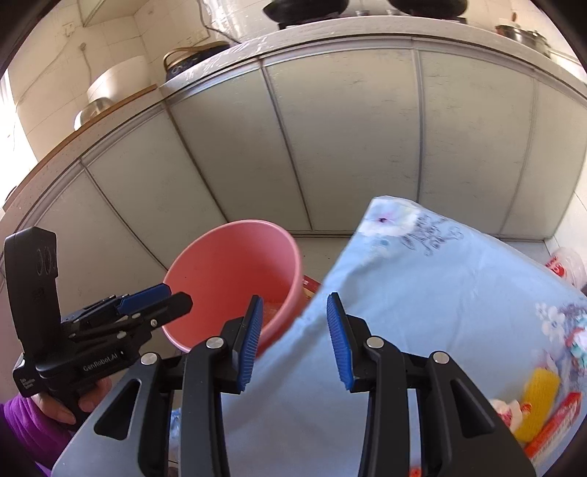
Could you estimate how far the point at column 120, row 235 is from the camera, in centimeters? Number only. 50.1
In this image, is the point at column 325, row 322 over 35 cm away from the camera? No
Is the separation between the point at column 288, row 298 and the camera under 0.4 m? Yes
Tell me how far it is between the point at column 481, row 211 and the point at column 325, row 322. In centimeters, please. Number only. 75.6
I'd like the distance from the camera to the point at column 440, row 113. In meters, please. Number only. 0.426
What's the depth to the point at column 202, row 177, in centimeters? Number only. 81.9
